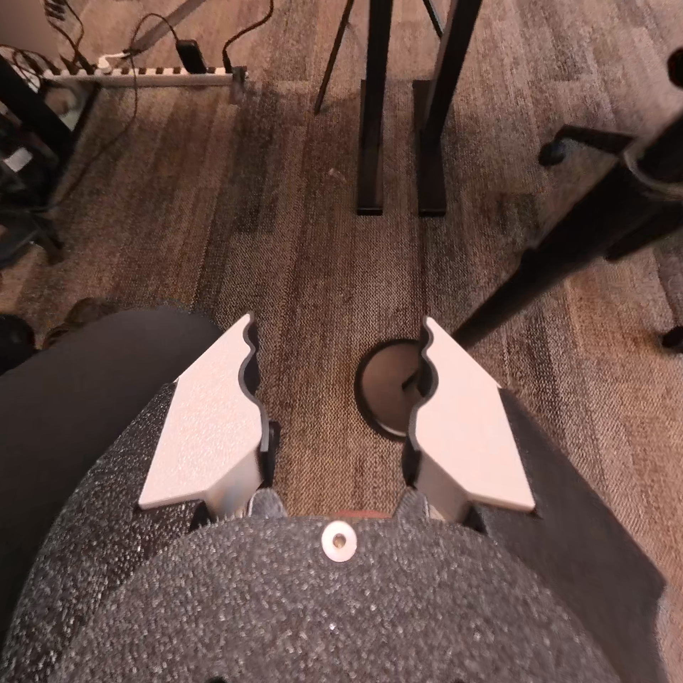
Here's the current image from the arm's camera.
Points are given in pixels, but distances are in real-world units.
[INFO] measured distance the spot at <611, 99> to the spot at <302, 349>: 134.0 cm.
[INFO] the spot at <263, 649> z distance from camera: 3.9 cm.
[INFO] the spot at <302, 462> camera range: 64.9 cm.
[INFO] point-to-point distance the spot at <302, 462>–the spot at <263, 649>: 65.8 cm.
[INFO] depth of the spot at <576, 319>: 73.6 cm.
